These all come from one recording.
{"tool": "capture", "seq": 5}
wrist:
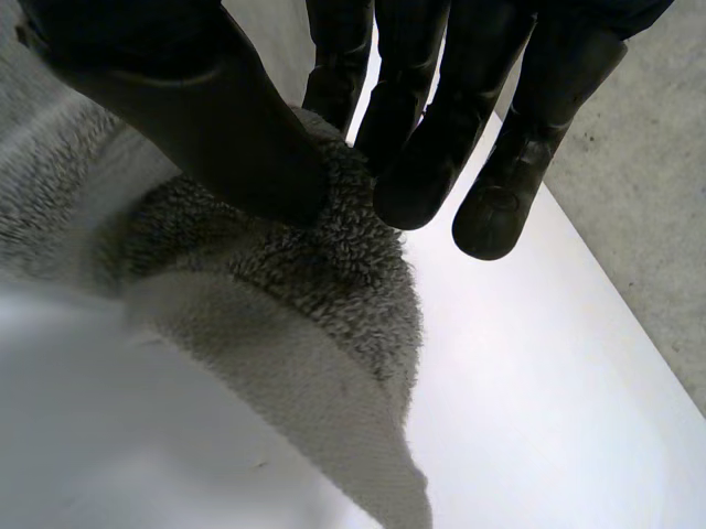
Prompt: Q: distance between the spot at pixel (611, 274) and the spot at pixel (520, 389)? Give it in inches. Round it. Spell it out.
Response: fourteen inches

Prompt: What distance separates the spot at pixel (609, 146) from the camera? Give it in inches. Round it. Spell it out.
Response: twenty-one inches

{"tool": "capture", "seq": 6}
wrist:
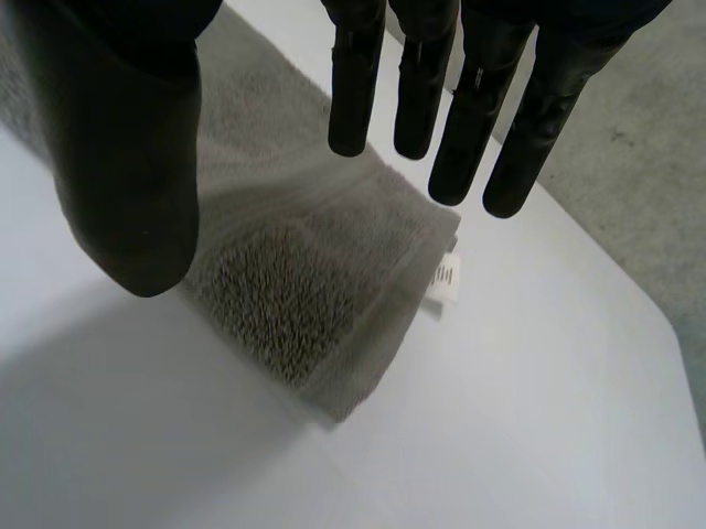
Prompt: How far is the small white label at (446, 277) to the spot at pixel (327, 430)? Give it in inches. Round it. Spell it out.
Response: six inches

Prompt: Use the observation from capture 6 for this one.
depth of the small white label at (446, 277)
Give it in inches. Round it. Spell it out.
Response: eleven inches

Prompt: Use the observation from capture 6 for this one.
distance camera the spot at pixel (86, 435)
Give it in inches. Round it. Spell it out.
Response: five inches

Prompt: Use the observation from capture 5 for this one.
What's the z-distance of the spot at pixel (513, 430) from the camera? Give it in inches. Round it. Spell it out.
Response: eleven inches

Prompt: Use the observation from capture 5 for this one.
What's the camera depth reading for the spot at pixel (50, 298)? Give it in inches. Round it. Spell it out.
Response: six inches

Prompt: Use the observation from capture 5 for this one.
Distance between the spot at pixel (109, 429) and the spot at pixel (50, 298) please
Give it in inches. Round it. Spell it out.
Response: two inches

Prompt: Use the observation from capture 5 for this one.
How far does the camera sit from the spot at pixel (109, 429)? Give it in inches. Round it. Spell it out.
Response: six inches

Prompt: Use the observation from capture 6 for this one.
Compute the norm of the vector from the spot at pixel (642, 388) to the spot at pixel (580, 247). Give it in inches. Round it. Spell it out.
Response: eight inches

